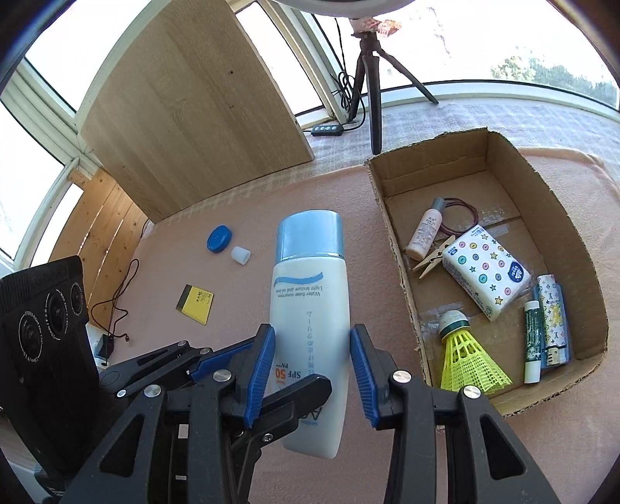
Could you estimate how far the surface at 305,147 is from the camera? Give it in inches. Roughly 14 in from the viewpoint.
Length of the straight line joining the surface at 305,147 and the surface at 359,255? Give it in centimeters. That's roughly 22 cm.
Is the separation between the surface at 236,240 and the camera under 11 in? nope
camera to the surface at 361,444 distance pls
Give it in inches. I'd say 7 in.
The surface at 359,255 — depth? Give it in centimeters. I'd say 26 cm.
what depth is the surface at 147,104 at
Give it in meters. Roughly 0.30 m.
